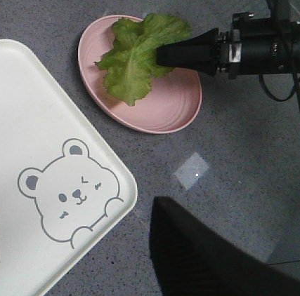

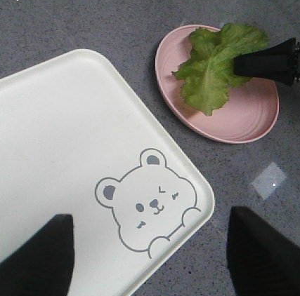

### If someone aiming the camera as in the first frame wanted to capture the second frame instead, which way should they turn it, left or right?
left

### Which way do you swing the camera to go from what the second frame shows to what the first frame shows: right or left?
right

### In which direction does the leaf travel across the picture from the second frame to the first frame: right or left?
left

